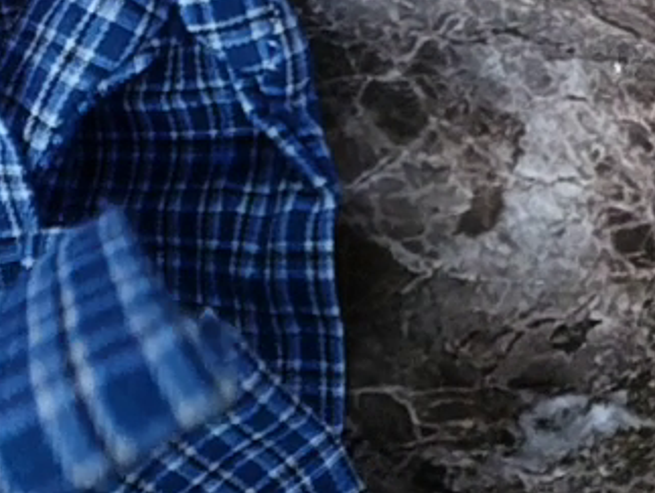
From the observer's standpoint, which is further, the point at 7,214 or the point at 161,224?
the point at 161,224

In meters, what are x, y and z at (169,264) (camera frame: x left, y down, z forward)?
(0.025, 0.003, 0.107)

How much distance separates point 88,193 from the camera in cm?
11.0

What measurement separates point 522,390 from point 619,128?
41 millimetres

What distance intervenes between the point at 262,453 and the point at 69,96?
0.053 meters

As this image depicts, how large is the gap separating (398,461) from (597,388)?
31 mm

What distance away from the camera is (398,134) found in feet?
0.338

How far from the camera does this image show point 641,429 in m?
0.092

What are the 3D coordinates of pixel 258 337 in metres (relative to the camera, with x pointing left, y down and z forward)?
(0.010, 0.013, 0.102)

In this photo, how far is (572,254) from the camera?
0.096 m

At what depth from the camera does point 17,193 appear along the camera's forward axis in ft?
0.276

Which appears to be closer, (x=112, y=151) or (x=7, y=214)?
(x=7, y=214)

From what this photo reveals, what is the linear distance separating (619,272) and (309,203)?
46mm

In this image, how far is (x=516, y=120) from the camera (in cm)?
9.9

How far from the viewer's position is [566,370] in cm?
9.5

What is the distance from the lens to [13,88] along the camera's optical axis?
0.269ft

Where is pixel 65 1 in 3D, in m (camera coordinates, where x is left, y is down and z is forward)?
(0.034, -0.032, 0.082)

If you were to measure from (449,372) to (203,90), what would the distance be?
55 mm

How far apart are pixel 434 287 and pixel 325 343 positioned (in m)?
0.018

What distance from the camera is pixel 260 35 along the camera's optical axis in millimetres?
90
